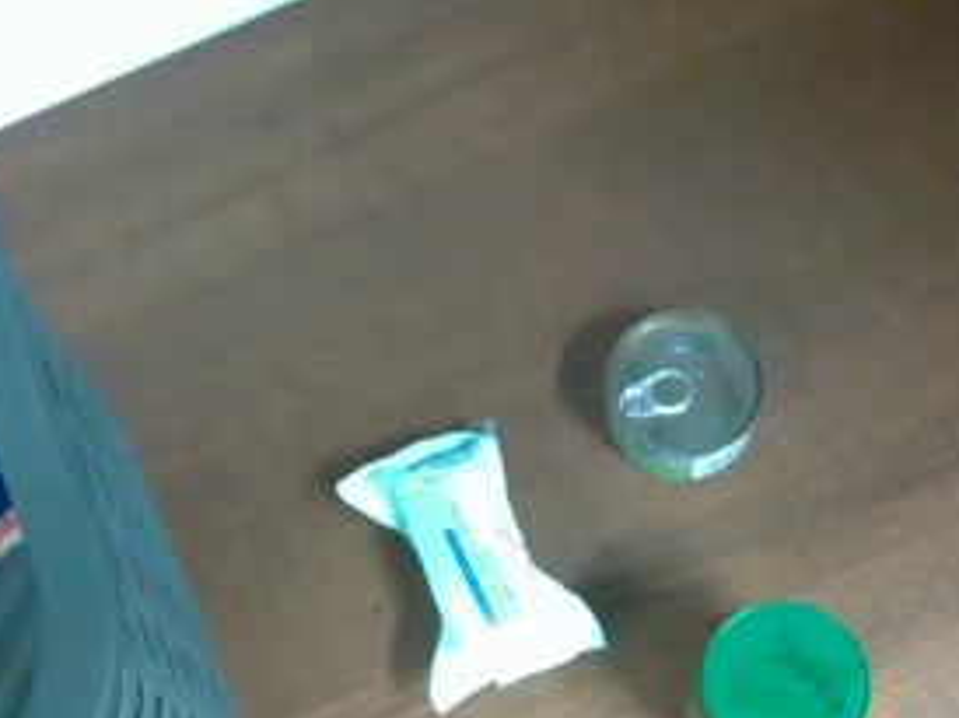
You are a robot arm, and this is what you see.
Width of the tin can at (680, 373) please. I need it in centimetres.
7.2
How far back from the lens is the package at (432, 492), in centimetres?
52.5
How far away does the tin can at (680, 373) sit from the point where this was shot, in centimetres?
54.1
